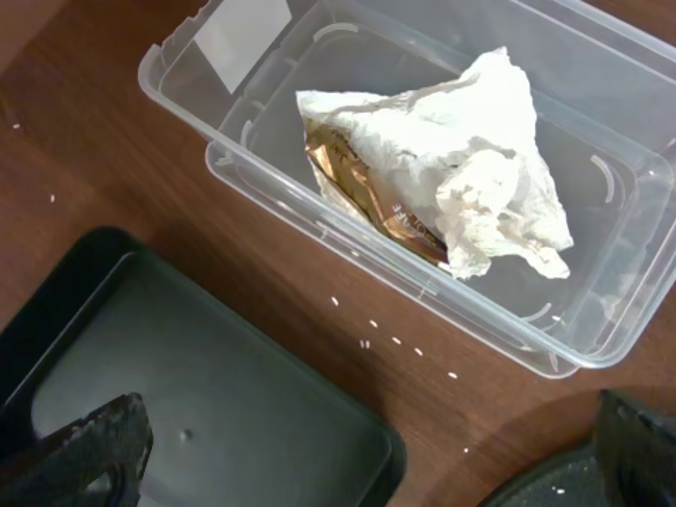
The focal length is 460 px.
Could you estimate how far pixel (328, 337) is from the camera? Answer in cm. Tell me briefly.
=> The z-distance from the camera to pixel (328, 337) is 34 cm.
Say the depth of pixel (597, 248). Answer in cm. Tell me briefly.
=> Seen from the camera, pixel (597, 248) lies at a depth of 32 cm.
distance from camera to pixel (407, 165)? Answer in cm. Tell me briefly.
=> In camera coordinates, pixel (407, 165) has a depth of 35 cm.
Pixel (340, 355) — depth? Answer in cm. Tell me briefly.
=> In this image, the depth of pixel (340, 355) is roughly 33 cm.
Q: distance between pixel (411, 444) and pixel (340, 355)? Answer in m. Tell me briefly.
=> The actual distance between pixel (411, 444) and pixel (340, 355) is close to 0.08 m.
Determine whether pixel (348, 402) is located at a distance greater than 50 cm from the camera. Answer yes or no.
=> no
